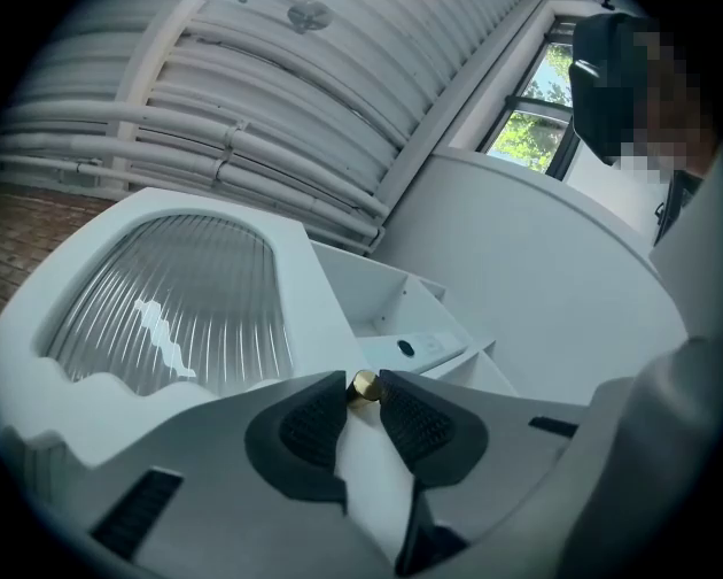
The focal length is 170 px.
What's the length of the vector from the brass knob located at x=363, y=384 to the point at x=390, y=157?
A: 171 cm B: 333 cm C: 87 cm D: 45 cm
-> A: 171 cm
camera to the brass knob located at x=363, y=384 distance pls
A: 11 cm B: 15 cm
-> A: 11 cm
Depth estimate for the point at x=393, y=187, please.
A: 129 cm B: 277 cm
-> A: 129 cm
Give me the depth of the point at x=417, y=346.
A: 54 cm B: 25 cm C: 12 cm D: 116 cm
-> B: 25 cm
